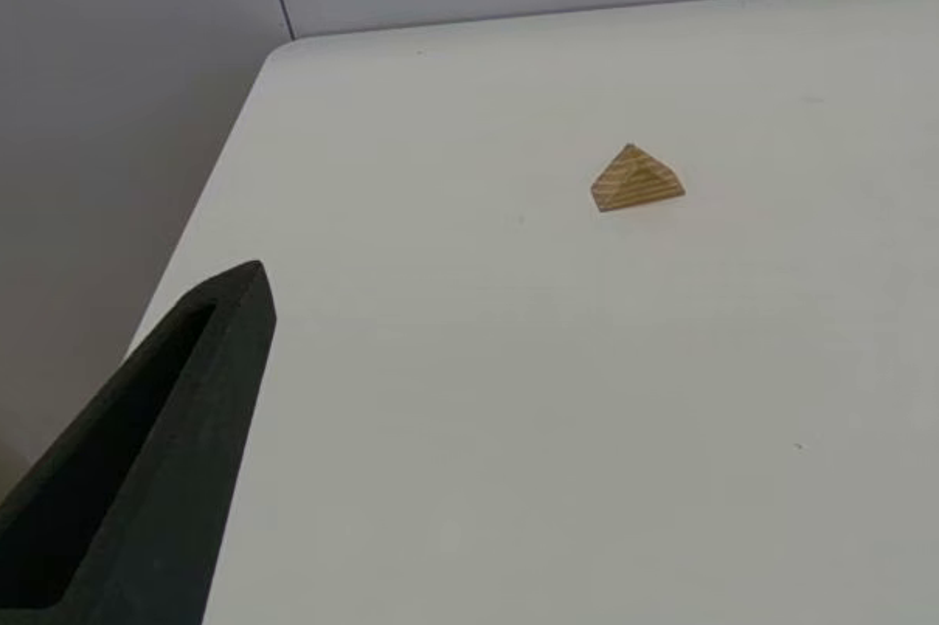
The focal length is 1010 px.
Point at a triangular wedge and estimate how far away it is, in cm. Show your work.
Location: (637, 180)
Edges: (591, 183), (670, 168)
Size in pixels = √((670 - 591)² + (183 - 168)²) = 80 px
Physical size ≈ 4.4 cm
Distance = focal length × physical size / size in pixels = 1010 × 4.4 / 80 = 55.5 cm
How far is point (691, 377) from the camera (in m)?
0.443
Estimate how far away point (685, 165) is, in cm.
56.5
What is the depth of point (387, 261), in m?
0.518
